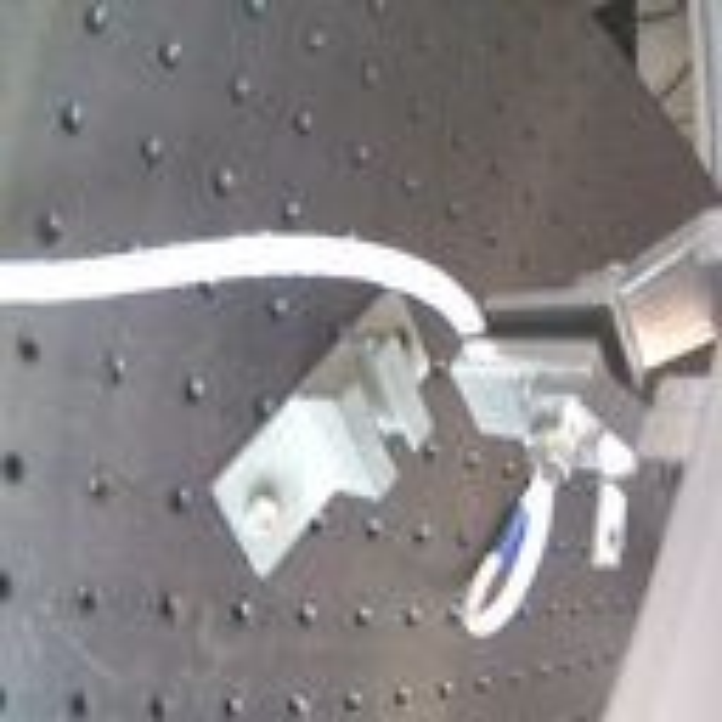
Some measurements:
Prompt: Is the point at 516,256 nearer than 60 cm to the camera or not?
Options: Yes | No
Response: Yes

